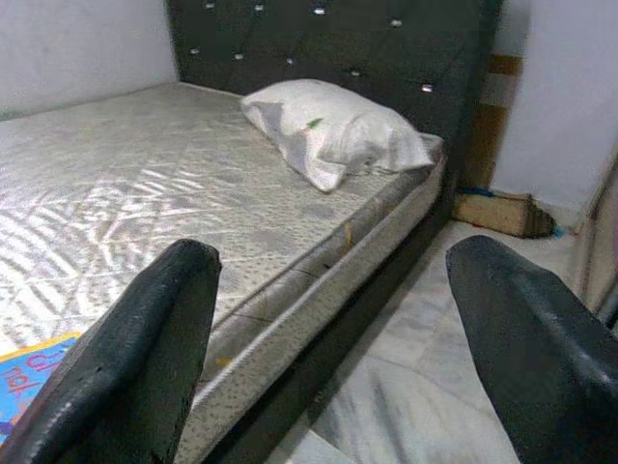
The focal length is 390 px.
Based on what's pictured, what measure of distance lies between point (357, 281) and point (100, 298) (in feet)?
1.835

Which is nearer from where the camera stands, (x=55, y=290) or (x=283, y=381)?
(x=55, y=290)

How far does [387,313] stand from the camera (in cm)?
115.0

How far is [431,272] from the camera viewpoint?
129.9 cm

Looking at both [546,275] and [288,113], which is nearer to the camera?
[546,275]

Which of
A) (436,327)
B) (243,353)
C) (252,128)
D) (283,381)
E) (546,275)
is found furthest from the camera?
(252,128)

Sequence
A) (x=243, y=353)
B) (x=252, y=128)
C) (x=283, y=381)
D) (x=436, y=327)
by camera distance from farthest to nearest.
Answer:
(x=252, y=128), (x=436, y=327), (x=283, y=381), (x=243, y=353)

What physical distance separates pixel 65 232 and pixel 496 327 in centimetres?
91.3

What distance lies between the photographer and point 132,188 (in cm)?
97.4

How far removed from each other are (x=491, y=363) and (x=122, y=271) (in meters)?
0.744

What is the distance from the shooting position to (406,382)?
95.5 cm

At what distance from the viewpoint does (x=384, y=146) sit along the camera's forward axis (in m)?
1.041

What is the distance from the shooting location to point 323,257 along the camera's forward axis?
0.816 m

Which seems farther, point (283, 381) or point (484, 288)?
point (283, 381)

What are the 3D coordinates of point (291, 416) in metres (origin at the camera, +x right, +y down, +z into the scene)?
(-0.039, 0.422, 0.866)

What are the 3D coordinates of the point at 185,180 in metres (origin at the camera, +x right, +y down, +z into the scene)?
(-0.316, -0.114, 1.013)

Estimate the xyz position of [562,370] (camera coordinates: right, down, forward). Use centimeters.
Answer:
(4.0, 2.3, 6.2)

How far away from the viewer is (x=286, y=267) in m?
0.743

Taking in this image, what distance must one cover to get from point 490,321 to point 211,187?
3.124 ft

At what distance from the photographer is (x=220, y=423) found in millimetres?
648

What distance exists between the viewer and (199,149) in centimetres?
118.1

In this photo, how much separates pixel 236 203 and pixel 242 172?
0.531 feet

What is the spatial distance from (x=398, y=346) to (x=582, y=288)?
50.4 centimetres
